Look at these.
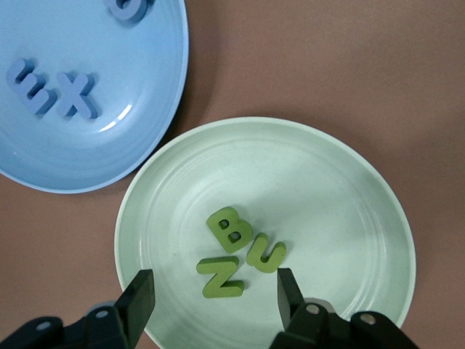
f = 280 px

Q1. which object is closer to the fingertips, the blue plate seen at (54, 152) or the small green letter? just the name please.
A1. The small green letter.

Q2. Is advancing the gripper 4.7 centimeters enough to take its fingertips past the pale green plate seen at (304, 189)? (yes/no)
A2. Yes.

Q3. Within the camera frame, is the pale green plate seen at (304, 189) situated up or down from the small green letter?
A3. Up.

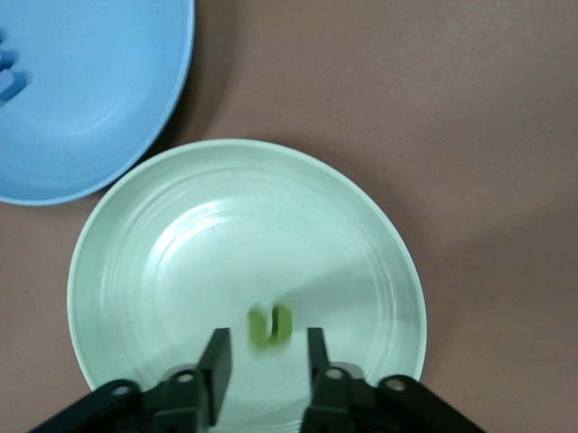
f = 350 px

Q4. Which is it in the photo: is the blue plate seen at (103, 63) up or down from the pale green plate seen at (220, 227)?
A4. Up.

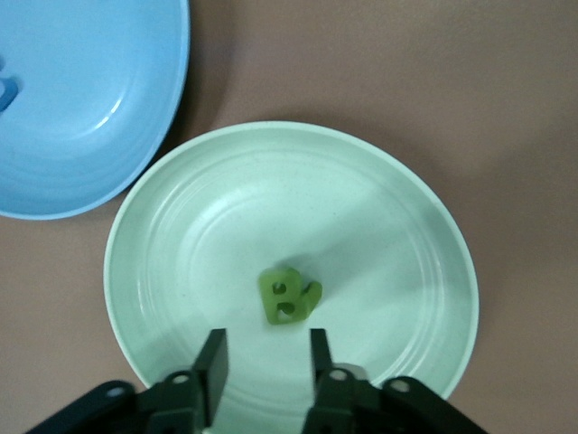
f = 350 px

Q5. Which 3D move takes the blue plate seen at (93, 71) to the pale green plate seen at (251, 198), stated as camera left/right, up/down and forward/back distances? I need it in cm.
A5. 8.4 centimeters right, 6.7 centimeters down and 0.9 centimeters forward.

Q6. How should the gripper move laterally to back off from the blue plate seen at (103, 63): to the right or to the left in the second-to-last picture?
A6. Right.

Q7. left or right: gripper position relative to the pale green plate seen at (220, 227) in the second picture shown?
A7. Right.

